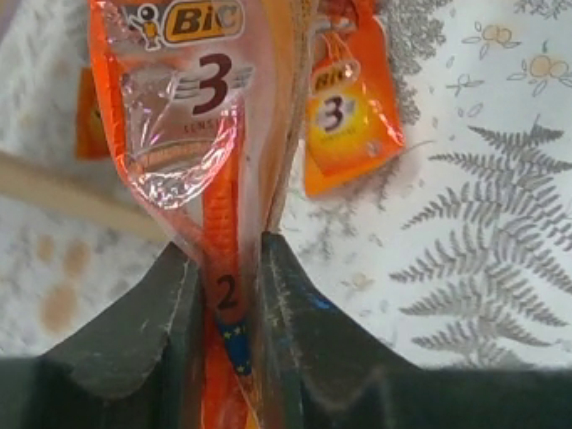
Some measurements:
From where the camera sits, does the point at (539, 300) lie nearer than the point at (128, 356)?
No
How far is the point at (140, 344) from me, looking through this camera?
About 8.3 cm
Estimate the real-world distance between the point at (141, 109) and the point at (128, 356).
About 5.8 cm
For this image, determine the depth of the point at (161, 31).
About 11.8 cm
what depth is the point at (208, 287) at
About 12.8 cm
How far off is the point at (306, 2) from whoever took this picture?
About 13.7 cm
